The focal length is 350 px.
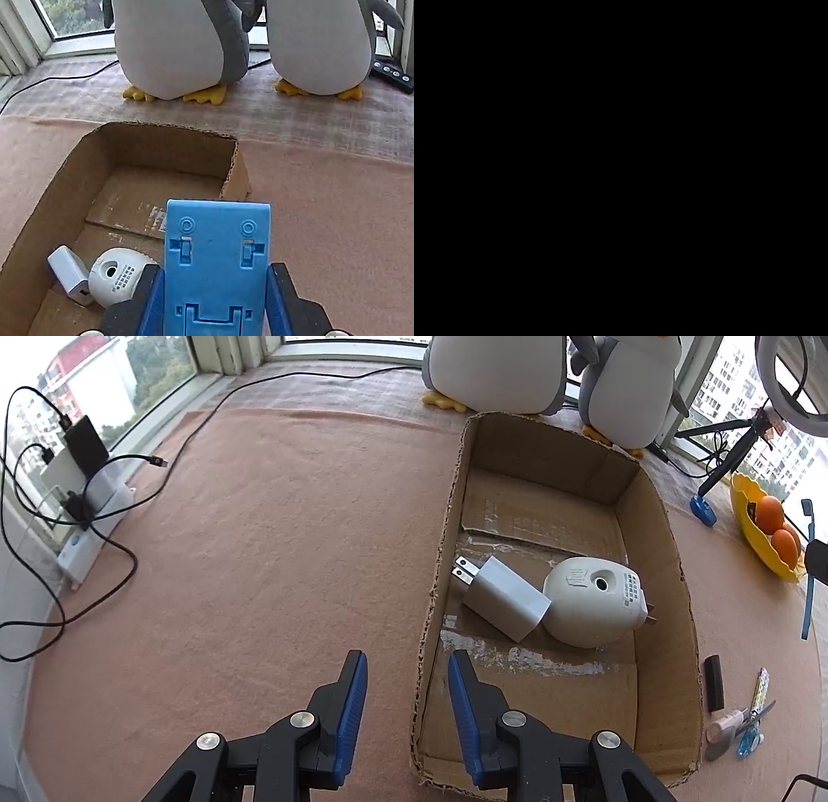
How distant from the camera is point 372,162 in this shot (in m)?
0.314

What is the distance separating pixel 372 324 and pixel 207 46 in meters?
0.329

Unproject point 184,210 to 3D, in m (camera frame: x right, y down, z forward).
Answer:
(-0.008, 0.015, 0.119)

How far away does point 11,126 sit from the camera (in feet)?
1.732

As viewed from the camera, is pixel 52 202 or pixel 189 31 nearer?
pixel 52 202

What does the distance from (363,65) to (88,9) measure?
1.624ft

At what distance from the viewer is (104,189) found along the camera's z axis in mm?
366

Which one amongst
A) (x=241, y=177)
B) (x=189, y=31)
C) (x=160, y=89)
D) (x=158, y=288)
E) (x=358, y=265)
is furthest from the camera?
(x=160, y=89)

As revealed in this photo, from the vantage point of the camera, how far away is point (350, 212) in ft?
0.947

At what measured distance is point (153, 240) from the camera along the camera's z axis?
0.314 metres

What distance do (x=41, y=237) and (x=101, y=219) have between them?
0.066 m

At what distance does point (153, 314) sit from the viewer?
0.311 feet

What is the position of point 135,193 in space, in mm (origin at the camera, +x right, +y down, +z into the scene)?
(-74, 26, 354)

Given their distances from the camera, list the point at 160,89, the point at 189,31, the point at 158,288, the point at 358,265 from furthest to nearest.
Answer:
the point at 160,89 > the point at 189,31 > the point at 358,265 > the point at 158,288

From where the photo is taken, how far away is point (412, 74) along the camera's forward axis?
1.230 feet

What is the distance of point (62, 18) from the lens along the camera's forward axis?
616 millimetres

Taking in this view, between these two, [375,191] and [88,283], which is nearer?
[88,283]

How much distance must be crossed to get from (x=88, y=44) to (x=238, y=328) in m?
0.623

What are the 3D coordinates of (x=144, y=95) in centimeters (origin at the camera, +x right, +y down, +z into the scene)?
(-8.6, -10.0, 46.5)

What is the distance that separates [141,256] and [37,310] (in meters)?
0.139

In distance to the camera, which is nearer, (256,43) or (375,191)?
(375,191)

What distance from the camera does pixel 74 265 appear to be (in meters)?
0.280

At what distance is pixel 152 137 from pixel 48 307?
0.196 metres
